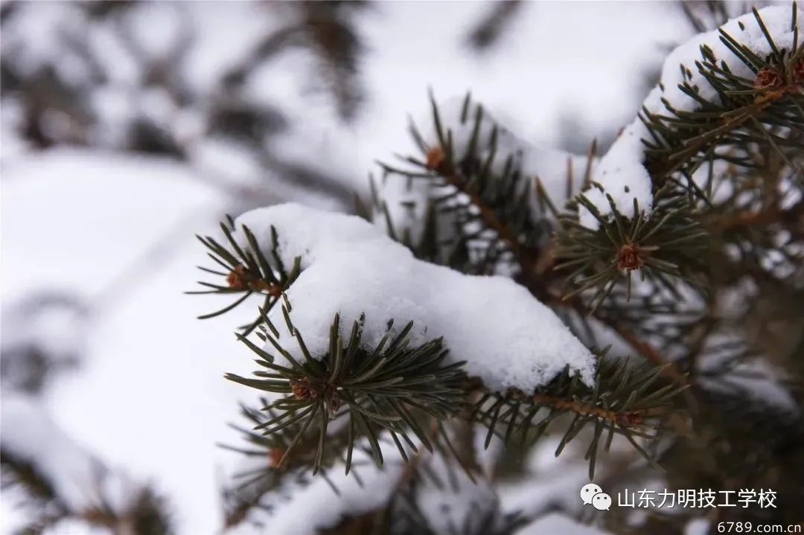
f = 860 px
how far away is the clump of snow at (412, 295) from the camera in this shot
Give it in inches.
Maybe 9.7 inches.

